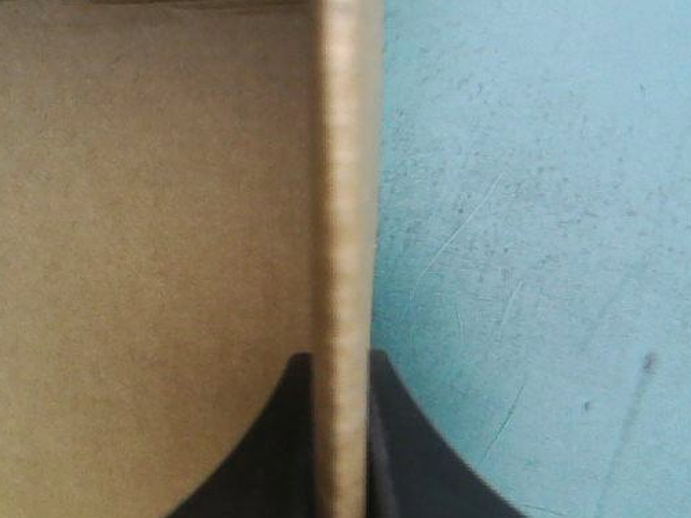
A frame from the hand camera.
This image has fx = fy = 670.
What's the distance from my viewpoint to point (537, 294)?
=> 35.4 cm
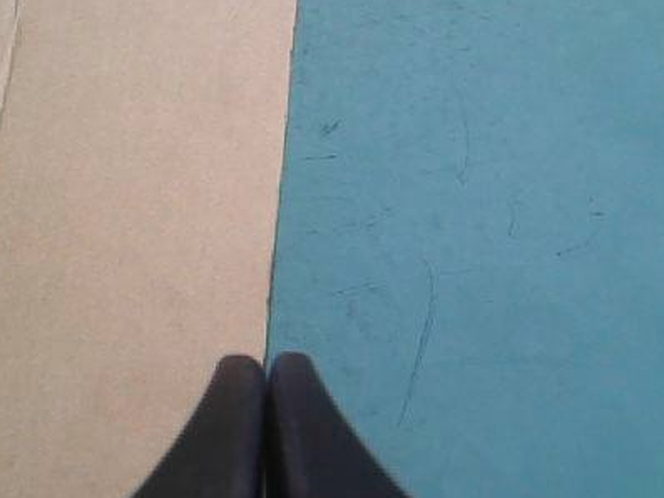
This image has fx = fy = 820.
What's the distance from my viewpoint to point (628, 462)?
=> 24.6 cm
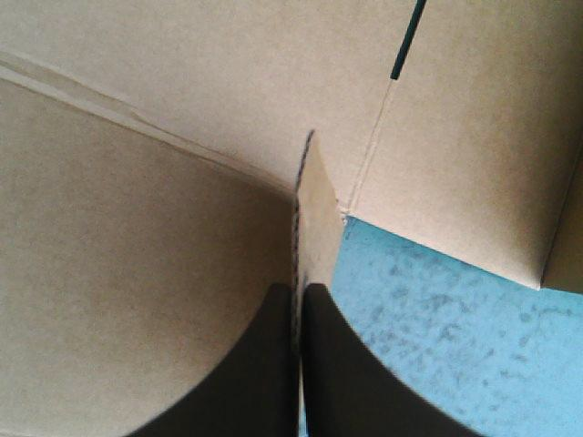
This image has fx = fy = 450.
What's the distance from my viewpoint to point (66, 15)?
=> 14.8 cm
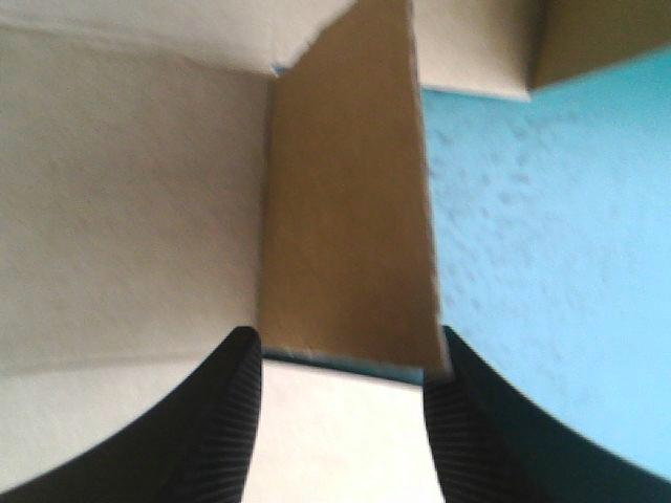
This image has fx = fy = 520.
What's the distance from my viewpoint to point (411, 387)?
=> 22.4 cm
